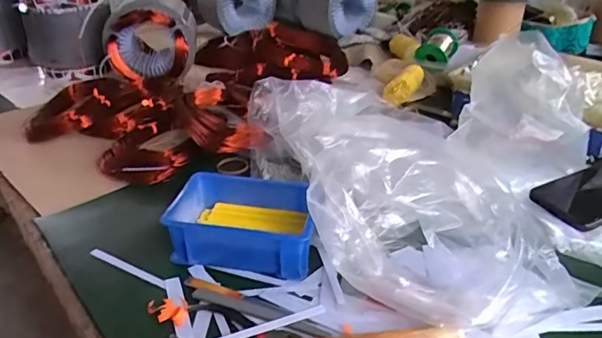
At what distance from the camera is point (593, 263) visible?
508 millimetres

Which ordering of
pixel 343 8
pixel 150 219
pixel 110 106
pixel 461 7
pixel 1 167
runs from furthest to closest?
1. pixel 343 8
2. pixel 461 7
3. pixel 110 106
4. pixel 1 167
5. pixel 150 219

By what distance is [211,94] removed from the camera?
2.680ft

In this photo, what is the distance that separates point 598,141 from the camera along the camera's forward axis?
0.681 meters

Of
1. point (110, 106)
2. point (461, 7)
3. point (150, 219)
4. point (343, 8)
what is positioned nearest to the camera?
point (150, 219)

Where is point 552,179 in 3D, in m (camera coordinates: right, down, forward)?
(0.305, 0.012, 0.610)

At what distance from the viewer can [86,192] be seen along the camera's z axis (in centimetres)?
66.0

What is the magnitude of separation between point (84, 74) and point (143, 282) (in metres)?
0.662

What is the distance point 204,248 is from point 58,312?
45.81 inches

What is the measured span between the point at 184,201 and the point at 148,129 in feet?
0.813

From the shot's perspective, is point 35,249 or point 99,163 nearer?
point 35,249

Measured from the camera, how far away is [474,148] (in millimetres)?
586

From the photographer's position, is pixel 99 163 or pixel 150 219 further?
pixel 99 163

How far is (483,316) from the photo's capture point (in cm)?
37.6

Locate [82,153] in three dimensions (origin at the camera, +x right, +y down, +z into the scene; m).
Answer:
(-0.319, -0.023, 0.736)

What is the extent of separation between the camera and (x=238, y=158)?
2.319 ft

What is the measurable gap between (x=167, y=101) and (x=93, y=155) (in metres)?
0.180

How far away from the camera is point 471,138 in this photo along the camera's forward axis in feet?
1.914

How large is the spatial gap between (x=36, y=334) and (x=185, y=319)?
1.213 m

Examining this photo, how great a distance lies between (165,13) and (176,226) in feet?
1.833

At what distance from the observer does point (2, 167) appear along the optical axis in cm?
69.7

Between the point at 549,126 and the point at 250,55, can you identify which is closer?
the point at 549,126

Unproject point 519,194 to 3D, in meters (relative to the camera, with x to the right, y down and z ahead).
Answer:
(0.253, 0.030, 0.583)
